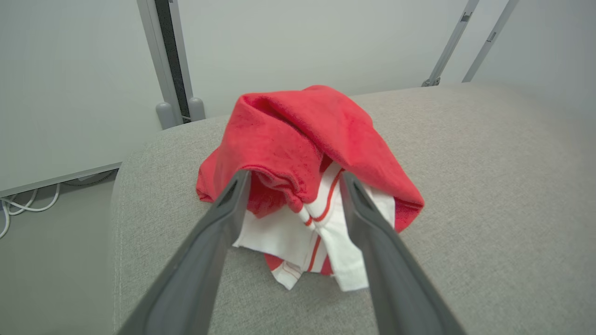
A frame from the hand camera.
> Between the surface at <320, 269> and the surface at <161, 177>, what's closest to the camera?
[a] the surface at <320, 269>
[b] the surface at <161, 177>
a
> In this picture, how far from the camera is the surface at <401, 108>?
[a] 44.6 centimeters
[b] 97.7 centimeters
a
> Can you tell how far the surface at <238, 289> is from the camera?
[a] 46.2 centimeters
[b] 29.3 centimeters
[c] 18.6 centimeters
c
